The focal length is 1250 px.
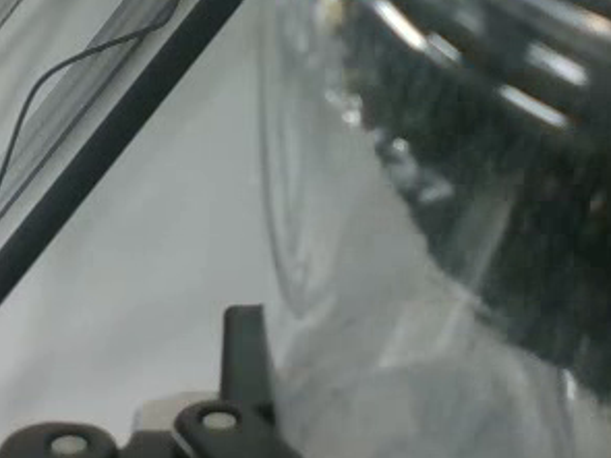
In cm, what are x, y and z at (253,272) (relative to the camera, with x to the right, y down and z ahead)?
(-5.4, 4.6, 131.4)

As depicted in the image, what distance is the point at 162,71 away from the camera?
2.361ft

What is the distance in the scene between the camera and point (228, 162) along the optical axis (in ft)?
4.80

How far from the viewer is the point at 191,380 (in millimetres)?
1284

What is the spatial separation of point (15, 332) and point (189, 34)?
92.8 cm

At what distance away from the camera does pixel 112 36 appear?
6.708 feet

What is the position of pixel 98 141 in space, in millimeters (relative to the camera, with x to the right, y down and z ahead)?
(-117, -49, 704)

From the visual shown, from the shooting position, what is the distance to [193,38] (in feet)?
2.36

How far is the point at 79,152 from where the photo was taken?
2.298 ft

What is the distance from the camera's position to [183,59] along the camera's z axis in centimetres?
72.1

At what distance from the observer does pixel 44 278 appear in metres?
1.59

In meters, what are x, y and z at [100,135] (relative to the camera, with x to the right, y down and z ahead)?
(-0.117, -0.053, 0.705)

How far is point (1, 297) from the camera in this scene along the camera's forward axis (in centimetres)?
69.9
